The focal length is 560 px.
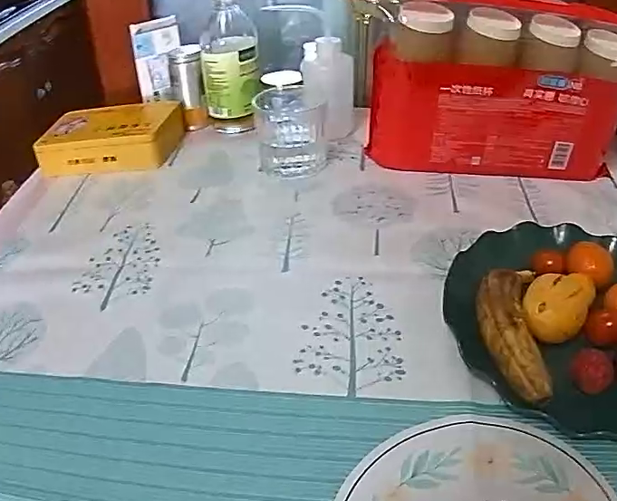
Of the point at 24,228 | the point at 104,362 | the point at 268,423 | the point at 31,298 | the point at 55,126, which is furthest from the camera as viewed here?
the point at 55,126

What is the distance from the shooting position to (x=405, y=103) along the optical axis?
0.560 m

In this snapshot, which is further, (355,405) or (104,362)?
(104,362)

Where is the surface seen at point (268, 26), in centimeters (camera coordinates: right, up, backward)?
(-5.6, 28.7, -67.0)

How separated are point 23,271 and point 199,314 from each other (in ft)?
0.731

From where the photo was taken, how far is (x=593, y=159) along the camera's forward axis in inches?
23.32

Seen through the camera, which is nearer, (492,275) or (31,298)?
(492,275)

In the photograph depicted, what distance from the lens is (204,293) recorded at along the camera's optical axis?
481mm

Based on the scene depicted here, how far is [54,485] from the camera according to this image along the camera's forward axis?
33.9 centimetres

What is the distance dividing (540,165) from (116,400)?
1.669 ft

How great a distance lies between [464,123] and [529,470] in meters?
0.374

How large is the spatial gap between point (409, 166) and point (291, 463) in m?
0.381

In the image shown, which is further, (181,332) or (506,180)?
(506,180)

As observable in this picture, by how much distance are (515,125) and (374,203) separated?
178 millimetres

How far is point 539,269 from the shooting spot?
462 millimetres

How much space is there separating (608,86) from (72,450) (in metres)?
0.605

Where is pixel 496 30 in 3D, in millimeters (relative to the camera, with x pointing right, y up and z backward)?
(175, 227, -503)

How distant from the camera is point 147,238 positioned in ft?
1.813

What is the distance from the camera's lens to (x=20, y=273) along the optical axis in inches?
20.81

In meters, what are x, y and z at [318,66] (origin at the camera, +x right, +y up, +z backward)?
(0.007, 0.221, -0.643)

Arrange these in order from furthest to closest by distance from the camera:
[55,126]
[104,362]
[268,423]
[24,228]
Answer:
[55,126] → [24,228] → [104,362] → [268,423]

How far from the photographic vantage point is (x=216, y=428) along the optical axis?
0.371 metres

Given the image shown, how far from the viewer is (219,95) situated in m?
0.690
